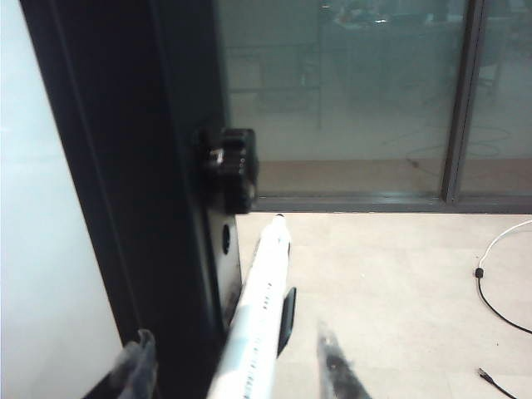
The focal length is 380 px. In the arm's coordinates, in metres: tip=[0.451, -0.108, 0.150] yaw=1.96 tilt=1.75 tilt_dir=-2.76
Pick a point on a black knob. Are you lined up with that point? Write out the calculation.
Black knob: at (228, 161)
Where the gripper would land if lowered straight down: (236, 354)
Offset right in the picture ≈ 0.000 m
Offset up in the picture ≈ 0.010 m
Picture right, in the arm's axes = (cos(yaw), sin(yaw)) = (cos(1.96), sin(1.96)) = (-0.379, 0.925)
Picture up, in the arm's axes = (-sin(yaw), cos(yaw)) = (-0.925, -0.379)
Move = offset right × picture right + offset up × picture up = 0.000 × (-0.379, 0.925) + 0.010 × (-0.925, -0.379) = (-0.009, -0.004) m
Target = tip + move = (0.451, -0.108) + (-0.009, -0.004) = (0.442, -0.112) m
Distance to move = √((-0.009)² + (-0.004)²) = 0.010 m
Lined up (within 0.02 m)? 0.010 < 0.02, so yes
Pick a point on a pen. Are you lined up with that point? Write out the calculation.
Pen: at (259, 307)
Where the gripper would land if lowered straight down: (236, 354)
Offset right in the picture ≈ 0.004 m
Offset up in the picture ≈ 0.019 m
Picture right, in the arm's axes = (cos(yaw), sin(yaw)) = (cos(1.96), sin(1.96)) = (-0.379, 0.925)
Picture up, in the arm's axes = (-sin(yaw), cos(yaw)) = (-0.925, -0.379)
Move = offset right × picture right + offset up × picture up = 0.004 × (-0.379, 0.925) + 0.019 × (-0.925, -0.379) = (-0.019, -0.004) m
Target = tip + move = (0.451, -0.108) + (-0.019, -0.004) = (0.432, -0.112) m
Distance to move = √((-0.019)² + (-0.004)²) = 0.019 m
Lined up (within 0.02 m)? 0.019 < 0.02, so yes
